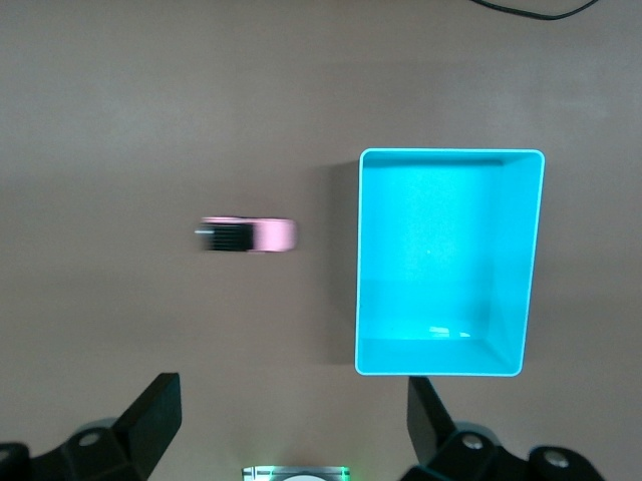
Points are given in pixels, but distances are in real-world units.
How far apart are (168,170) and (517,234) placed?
1.713 ft

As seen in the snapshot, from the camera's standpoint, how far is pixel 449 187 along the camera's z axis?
1.928 ft

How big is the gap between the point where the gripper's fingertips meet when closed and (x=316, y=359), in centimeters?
49.6

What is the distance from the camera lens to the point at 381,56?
556 millimetres

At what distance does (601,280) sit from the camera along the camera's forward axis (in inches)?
23.92

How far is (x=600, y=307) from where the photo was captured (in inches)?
24.24

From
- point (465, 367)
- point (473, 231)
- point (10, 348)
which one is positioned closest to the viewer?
point (465, 367)

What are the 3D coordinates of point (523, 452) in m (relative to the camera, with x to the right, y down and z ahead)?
(0.345, 0.364, 0.665)

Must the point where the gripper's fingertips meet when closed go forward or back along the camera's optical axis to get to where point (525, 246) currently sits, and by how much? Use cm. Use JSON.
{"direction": "forward", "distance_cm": 35.9}

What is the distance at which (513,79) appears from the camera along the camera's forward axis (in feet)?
1.835

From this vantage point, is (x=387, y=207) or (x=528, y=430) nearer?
(x=387, y=207)

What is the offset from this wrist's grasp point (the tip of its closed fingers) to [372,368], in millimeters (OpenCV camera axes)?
(80, 117, 380)

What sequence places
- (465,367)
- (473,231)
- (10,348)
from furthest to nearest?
1. (10,348)
2. (473,231)
3. (465,367)

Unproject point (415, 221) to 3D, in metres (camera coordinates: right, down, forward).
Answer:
(0.142, -0.031, 0.599)

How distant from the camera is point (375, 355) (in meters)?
0.579

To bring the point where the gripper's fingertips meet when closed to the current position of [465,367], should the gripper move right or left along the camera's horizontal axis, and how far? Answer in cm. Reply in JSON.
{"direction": "right", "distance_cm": 21.3}

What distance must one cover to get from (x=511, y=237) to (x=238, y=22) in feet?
1.645

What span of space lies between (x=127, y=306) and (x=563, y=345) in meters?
0.714

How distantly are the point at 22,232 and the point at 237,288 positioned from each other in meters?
0.352

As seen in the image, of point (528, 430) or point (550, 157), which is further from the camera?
point (528, 430)

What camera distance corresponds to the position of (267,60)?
560mm

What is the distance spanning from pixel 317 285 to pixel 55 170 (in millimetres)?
442

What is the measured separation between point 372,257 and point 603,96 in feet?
1.343

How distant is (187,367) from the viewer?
0.648 m

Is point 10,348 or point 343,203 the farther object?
point 10,348

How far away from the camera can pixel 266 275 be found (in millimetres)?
618

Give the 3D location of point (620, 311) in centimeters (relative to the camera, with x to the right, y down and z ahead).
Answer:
(47.5, 11.1, 61.5)
